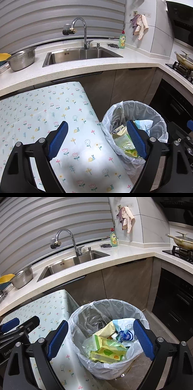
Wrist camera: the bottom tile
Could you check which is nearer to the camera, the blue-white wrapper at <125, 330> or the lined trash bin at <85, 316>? the blue-white wrapper
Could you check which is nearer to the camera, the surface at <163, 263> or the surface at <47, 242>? the surface at <163, 263>
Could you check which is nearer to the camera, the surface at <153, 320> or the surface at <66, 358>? the surface at <66, 358>
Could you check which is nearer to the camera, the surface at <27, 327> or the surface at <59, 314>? the surface at <27, 327>
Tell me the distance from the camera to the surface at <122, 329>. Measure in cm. 30.7 cm
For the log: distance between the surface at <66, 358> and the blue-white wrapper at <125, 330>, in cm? 21.9 cm
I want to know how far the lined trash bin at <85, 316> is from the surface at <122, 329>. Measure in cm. 14.9 cm
